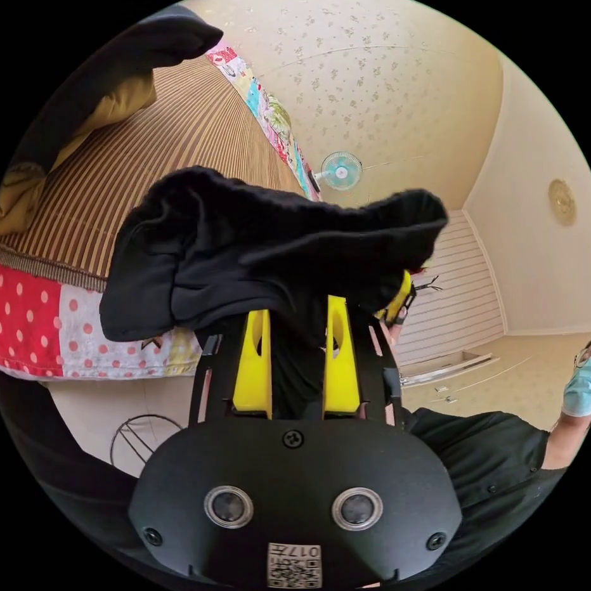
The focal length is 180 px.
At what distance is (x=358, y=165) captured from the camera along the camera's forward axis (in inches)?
66.86

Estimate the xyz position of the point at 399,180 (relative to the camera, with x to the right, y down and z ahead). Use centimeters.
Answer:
(166.8, -188.5, 225.7)

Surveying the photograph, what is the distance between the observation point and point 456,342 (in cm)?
251.6

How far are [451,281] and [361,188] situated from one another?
244.7cm

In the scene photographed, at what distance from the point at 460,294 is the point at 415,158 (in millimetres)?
2588

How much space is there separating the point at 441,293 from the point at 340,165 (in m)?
2.909

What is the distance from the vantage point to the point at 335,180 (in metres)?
1.879

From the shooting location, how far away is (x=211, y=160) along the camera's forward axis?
356mm

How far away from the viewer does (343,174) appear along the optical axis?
1798 millimetres

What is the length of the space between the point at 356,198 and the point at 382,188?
47.7 cm

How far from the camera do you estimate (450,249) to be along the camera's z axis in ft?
8.885

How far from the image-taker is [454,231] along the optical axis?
2677mm

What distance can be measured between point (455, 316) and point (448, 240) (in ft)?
5.100

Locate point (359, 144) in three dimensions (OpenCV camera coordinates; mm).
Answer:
(799, -1944, 1721)

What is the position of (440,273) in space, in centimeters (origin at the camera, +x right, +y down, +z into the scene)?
(281.4, -45.0, 278.4)

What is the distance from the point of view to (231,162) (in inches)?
17.35

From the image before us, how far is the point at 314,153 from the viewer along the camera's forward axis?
6.131 ft
